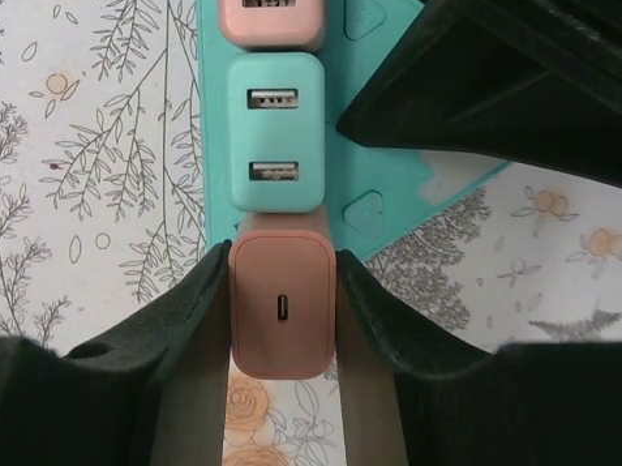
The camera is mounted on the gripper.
The teal plug at <275, 89> width? 2.3 centimeters.
The teal plug at <275, 89> — depth? 12.4 centimeters.
Give me the longest visible dimension of the teal plug at <275, 89>. 3.9 centimeters.
